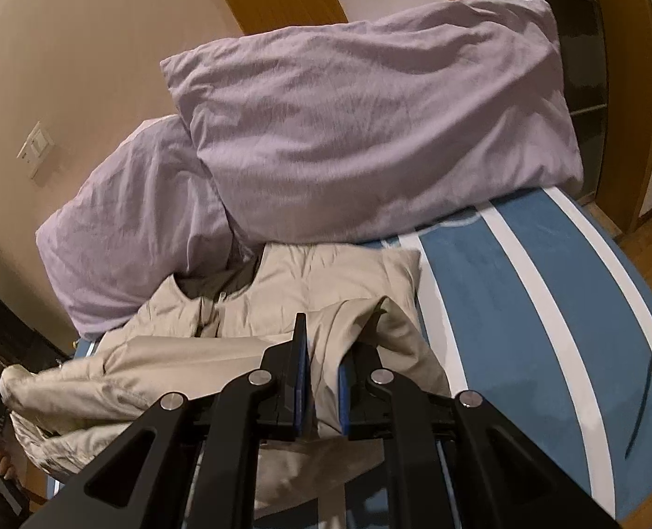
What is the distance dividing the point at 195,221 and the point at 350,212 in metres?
0.24

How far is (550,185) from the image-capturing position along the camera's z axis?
0.35 meters

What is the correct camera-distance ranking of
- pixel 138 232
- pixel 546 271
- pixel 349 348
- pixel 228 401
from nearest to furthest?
pixel 228 401 → pixel 349 348 → pixel 546 271 → pixel 138 232

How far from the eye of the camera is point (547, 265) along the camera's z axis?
28.4 centimetres

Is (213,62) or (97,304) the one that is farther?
(97,304)

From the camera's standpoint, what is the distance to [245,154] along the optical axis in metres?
0.35

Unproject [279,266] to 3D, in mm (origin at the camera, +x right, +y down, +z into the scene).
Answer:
(-69, 3, 428)

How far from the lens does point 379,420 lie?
0.223ft

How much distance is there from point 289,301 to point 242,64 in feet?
1.07

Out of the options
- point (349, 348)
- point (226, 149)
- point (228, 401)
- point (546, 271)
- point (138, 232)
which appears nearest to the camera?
point (228, 401)

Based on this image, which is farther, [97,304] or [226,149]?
[97,304]

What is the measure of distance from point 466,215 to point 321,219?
8.50 inches

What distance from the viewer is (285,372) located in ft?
0.28

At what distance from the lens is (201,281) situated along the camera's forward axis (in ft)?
1.57

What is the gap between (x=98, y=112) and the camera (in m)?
0.53

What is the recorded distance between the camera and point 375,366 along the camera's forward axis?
8.8cm

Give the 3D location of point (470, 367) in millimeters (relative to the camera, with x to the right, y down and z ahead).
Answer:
(147, 107, 254)

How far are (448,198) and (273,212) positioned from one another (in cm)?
24.8

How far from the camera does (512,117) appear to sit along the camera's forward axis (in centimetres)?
31.1

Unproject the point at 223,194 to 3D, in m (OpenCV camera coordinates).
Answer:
(-0.152, -0.103, 0.400)

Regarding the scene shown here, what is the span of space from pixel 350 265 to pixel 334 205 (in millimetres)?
89

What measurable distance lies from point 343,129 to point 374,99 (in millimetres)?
55

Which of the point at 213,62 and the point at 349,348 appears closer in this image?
the point at 349,348
